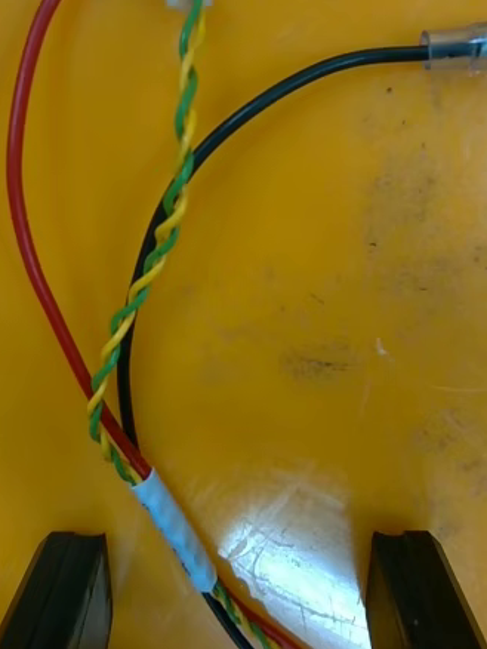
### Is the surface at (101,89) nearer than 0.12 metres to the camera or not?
yep

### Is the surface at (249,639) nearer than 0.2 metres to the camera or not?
yep

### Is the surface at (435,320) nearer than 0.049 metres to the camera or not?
nope

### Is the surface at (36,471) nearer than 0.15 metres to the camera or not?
yep

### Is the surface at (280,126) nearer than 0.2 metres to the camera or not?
yep

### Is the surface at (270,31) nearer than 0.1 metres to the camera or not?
yep

